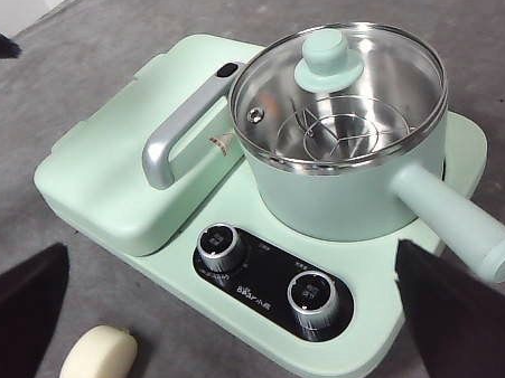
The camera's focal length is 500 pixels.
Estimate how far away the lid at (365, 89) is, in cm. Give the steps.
True size ≈ 14.8 cm
Edge pixels: (234, 121), (444, 71)
Apparent size = √((444 − 234)² + (121 − 71)²) = 216 px
Distance = focal length × true size / apparent size = 500 × 14.8 / 216 = 34.3 cm
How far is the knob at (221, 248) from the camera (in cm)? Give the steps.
True size ≈ 3.8 cm
Edge pixels: (209, 226), (232, 269)
Apparent size = √((232 − 209)² + (269 − 226)²) = 49 px
Distance = focal length × true size / apparent size = 500 × 3.8 / 49 = 38.8 cm
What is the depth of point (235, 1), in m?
0.795
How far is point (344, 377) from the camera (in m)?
0.317
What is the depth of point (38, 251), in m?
0.535
